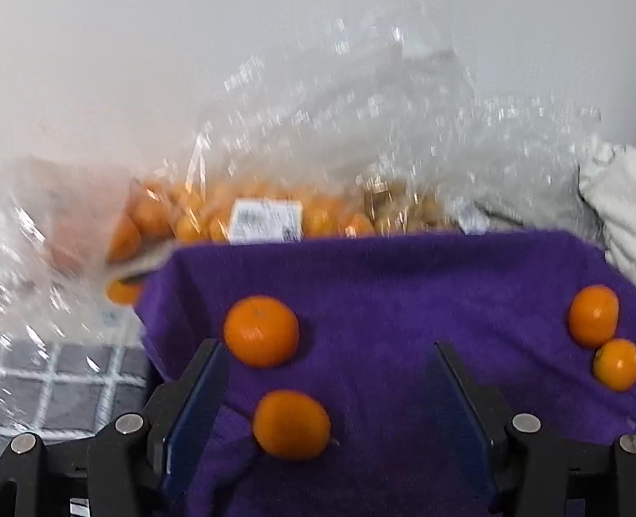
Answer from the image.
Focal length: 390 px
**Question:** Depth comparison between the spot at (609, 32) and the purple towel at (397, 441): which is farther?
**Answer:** The spot at (609, 32)

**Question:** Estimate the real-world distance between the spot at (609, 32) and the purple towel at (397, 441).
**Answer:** 59.6 cm

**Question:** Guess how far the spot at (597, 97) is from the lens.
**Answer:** 41.8 cm

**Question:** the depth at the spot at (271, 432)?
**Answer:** 14.7 cm

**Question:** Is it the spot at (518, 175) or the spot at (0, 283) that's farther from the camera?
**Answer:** The spot at (518, 175)

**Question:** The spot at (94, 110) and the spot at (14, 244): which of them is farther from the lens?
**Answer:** The spot at (94, 110)

